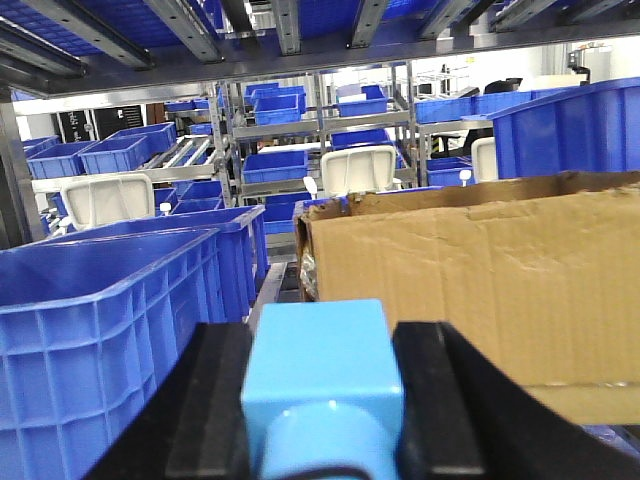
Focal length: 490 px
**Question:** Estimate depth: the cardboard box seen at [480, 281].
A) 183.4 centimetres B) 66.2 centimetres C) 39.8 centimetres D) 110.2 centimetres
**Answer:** C) 39.8 centimetres

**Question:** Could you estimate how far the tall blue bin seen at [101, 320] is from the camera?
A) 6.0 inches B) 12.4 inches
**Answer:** B) 12.4 inches

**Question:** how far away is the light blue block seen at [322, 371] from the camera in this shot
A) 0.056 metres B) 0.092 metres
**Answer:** B) 0.092 metres

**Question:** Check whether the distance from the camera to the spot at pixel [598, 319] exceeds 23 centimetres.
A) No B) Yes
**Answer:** B) Yes

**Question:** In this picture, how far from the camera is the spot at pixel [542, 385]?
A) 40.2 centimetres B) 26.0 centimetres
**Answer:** A) 40.2 centimetres

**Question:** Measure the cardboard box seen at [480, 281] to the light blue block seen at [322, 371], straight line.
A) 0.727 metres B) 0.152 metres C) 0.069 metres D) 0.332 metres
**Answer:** D) 0.332 metres

